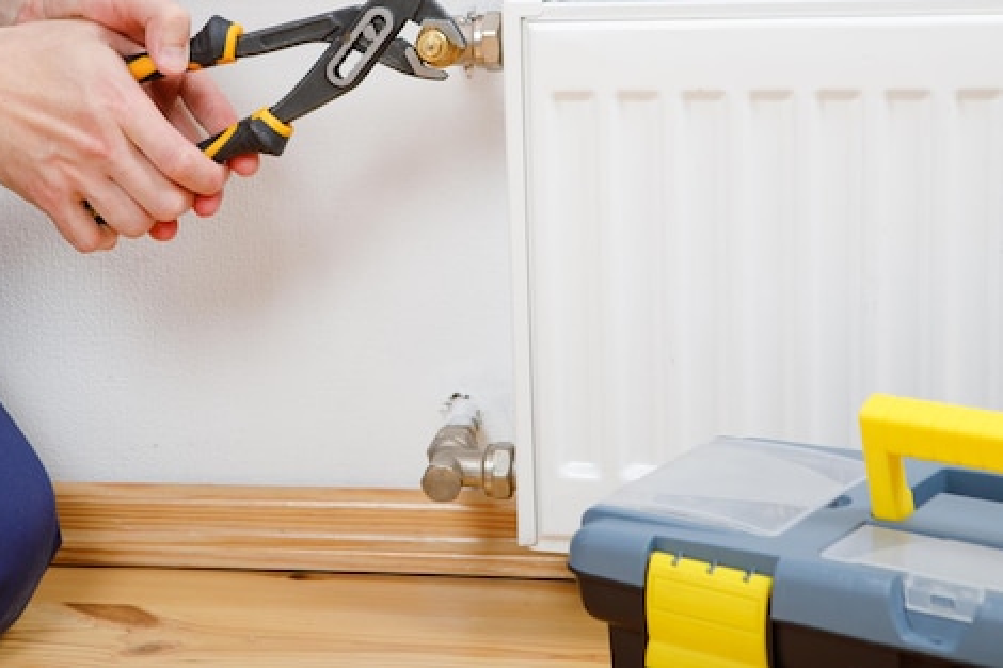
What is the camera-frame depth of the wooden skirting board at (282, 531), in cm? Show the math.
Edge pixels: (63, 540), (562, 557)
Actual span parallel to the image plane: about 28.4 cm
Span in the image = sqrt((562 - 63)^2 + (557 - 540)^2) = 499 px
Focal length: about 3180 px
Depth = focal length * actual span / span in the image = 3180 * 28.4 / 499 = 181.0 cm
